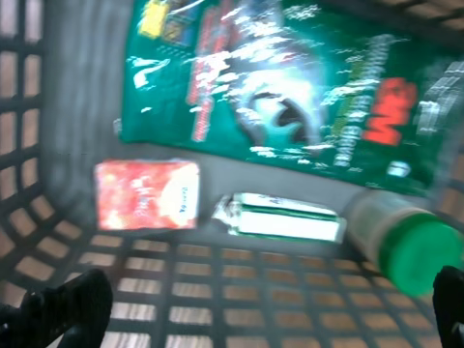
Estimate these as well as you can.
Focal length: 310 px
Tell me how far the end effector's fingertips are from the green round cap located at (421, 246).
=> Distance is 190 mm.
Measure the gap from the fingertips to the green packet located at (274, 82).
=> 183 mm from the fingertips.
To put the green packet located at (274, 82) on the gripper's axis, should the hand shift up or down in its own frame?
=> To aim directly at the green packet located at (274, 82), the end effector must shift, in its own frame, up.
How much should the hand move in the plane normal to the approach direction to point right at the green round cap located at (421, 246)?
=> The gripper should go 116 mm to the right and 86 mm down.
